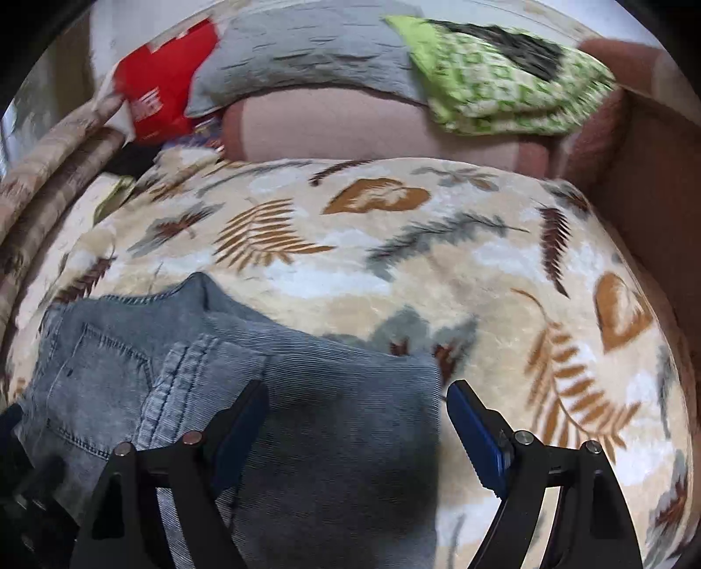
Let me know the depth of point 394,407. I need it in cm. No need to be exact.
15 centimetres
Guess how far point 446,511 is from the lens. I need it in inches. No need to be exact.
5 inches
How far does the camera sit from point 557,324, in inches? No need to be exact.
8 inches
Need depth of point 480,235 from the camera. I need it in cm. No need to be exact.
27 centimetres
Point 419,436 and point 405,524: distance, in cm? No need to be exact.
5 centimetres
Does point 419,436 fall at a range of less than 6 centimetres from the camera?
no
